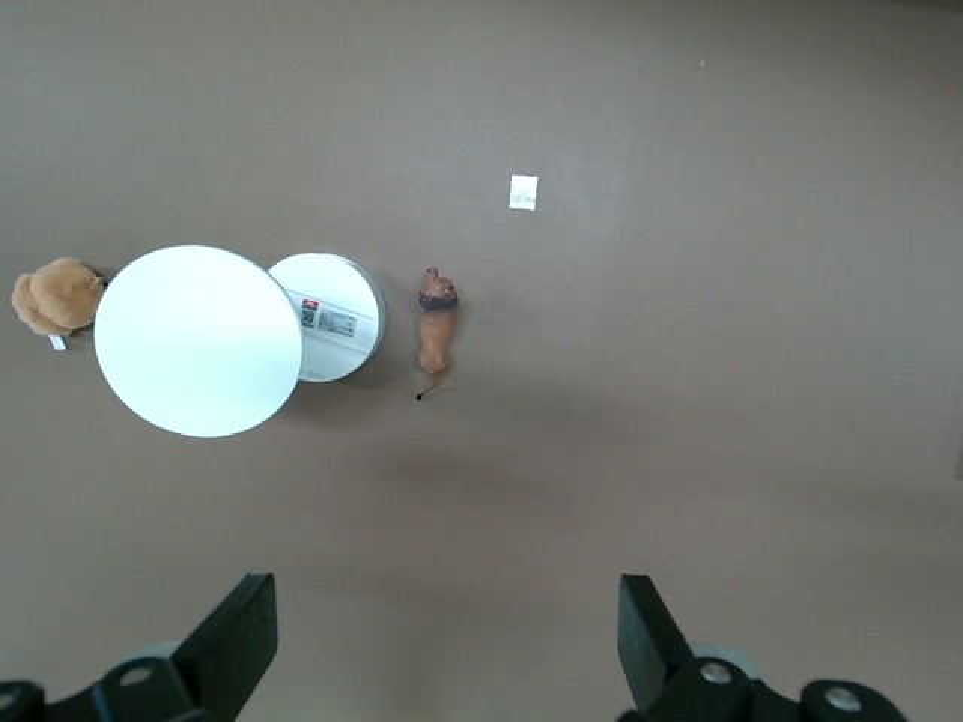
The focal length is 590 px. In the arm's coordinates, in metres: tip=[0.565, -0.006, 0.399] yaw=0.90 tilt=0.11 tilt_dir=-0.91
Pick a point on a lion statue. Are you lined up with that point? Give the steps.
Lion statue: pixel (438, 325)
Going straight down, the gripper lands at: (486, 350)
Offset right in the picture ≈ -0.040 m
Offset up in the picture ≈ 0.032 m
Picture right, in the arm's axes = (cos(yaw), sin(yaw)) = (cos(0.90), sin(0.90)) = (0.622, 0.783)
Picture up, in the arm's axes = (-sin(yaw), cos(yaw)) = (-0.783, 0.622)
Move = offset right · picture right + offset up · picture up = -0.040 · (0.622, 0.783) + 0.032 · (-0.783, 0.622) = (-0.050, -0.011) m
Target = tip + move = (0.565, -0.006) + (-0.050, -0.011) = (0.515, -0.017) m
Length of the move = √((-0.050)² + (-0.011)²) = 0.051 m
Lined up (within 0.02 m)? 0.051 ≥ 0.02, so no
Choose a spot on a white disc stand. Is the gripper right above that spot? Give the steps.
White disc stand: pixel (197, 340)
Going straight down, the gripper lands at: (486, 350)
Offset right in the picture ≈ -0.163 m
Offset up in the picture ≈ 0.047 m
Picture right, in the arm's axes = (cos(yaw), sin(yaw)) = (cos(0.90), sin(0.90)) = (0.622, 0.783)
Picture up, in the arm's axes = (-sin(yaw), cos(yaw)) = (-0.783, 0.622)
Move = offset right · picture right + offset up · picture up = -0.163 · (0.622, 0.783) + 0.047 · (-0.783, 0.622) = (-0.138, -0.098) m
Target = tip + move = (0.565, -0.006) + (-0.138, -0.098) = (0.427, -0.104) m
Length of the move = √((-0.138)² + (-0.098)²) = 0.169 m
Lined up (within 0.02 m)? 0.169 ≥ 0.02, so no
